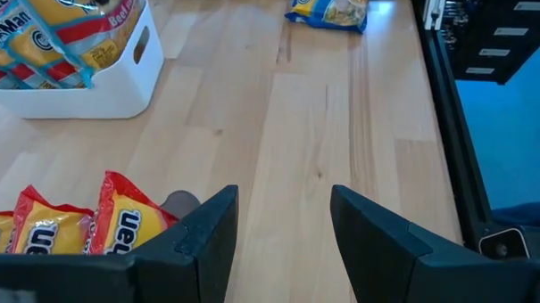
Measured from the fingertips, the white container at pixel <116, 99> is 28.8 centimetres away.
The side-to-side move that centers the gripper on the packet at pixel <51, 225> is 14.2 centimetres to the left.
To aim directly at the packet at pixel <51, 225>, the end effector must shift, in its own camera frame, down.
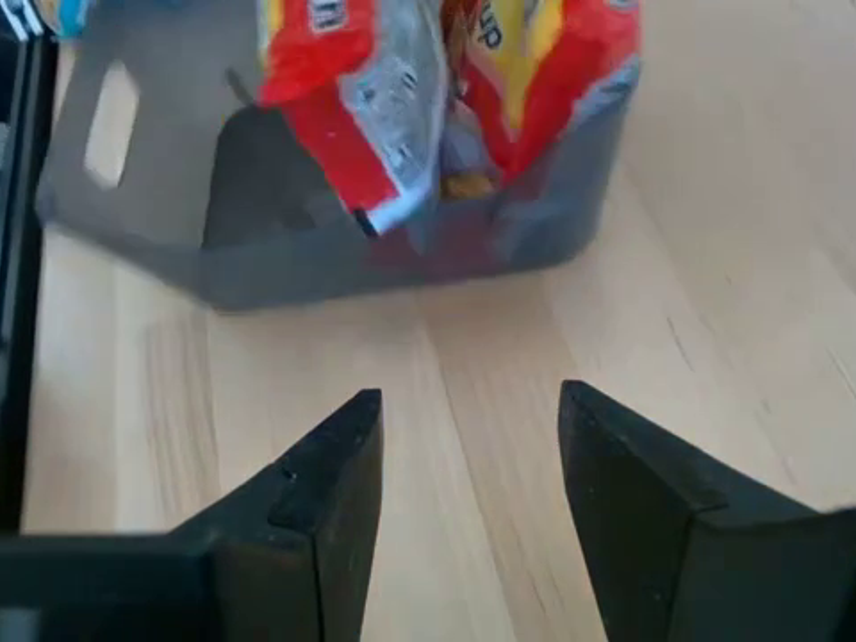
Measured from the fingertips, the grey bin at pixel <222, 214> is 21.0 centimetres away.
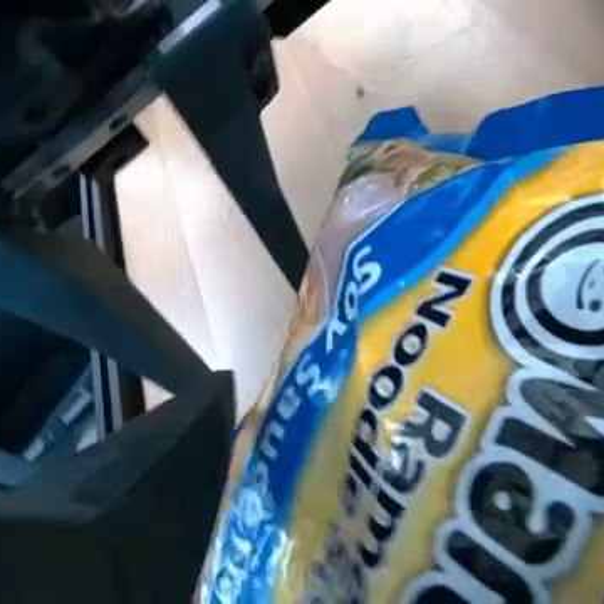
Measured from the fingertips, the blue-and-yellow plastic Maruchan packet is 5.9 centimetres away.
